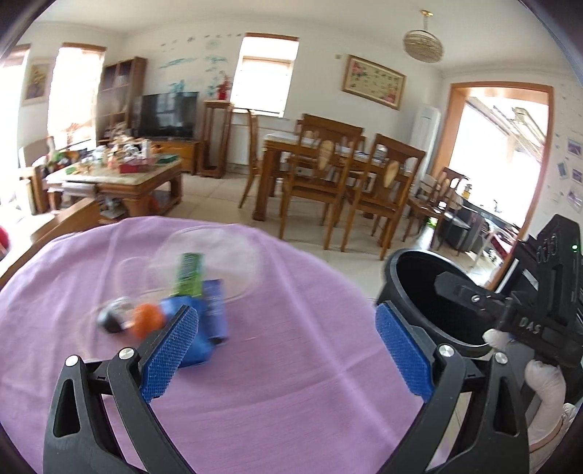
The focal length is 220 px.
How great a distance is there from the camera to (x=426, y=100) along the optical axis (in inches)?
101.81

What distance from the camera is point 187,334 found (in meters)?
0.095

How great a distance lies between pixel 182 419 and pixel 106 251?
0.262m

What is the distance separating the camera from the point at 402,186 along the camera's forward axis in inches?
61.33

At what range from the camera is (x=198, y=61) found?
2.413 metres

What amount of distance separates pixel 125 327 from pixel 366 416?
243mm

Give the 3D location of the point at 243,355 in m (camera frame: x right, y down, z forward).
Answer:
(-0.040, 0.105, 0.191)

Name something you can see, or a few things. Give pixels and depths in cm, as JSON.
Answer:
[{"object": "blue wrapper", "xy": [215, 310], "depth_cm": 21.9}, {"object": "purple cloth", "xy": [292, 383], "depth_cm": 17.3}, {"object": "dark cap", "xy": [111, 321], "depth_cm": 16.5}, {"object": "green packet", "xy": [190, 274], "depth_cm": 24.7}, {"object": "black bin", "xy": [412, 288], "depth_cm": 44.2}, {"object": "cluttered coffee table", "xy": [120, 171], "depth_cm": 133.8}]

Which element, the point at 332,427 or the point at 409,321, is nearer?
the point at 332,427

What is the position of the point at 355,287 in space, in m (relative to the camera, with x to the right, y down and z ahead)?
(0.098, 0.062, 0.305)

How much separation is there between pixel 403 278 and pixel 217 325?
37.5cm

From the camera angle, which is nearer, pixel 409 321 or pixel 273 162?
pixel 409 321

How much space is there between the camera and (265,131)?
3069 millimetres

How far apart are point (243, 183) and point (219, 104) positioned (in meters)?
1.150

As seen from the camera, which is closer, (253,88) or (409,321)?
(409,321)

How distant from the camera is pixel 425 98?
8.459 feet

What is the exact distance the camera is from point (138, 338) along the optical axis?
17.1 centimetres

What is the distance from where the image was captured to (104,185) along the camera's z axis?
1.220 meters
